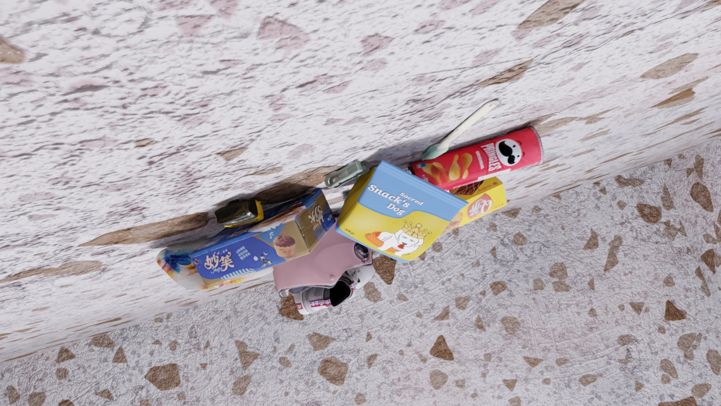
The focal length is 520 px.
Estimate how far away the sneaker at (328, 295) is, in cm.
132.4
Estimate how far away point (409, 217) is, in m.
0.825
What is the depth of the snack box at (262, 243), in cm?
88.6
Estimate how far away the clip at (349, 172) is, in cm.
81.9
